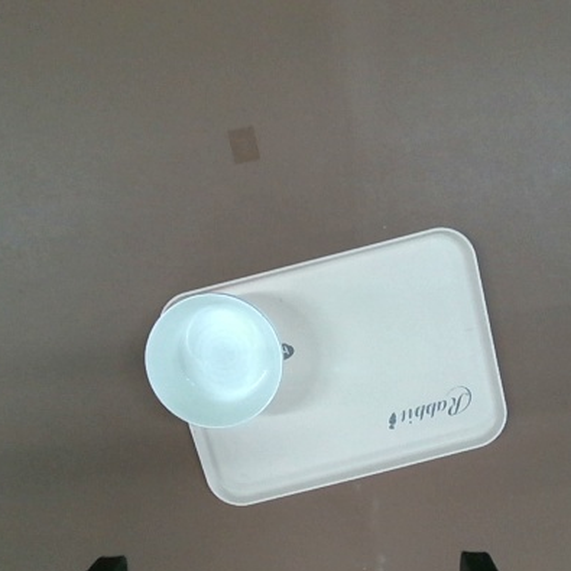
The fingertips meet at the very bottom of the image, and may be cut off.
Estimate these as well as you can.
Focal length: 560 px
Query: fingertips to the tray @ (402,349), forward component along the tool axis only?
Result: 0.386 meters
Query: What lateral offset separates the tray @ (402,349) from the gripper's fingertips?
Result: 0.078 meters to the right
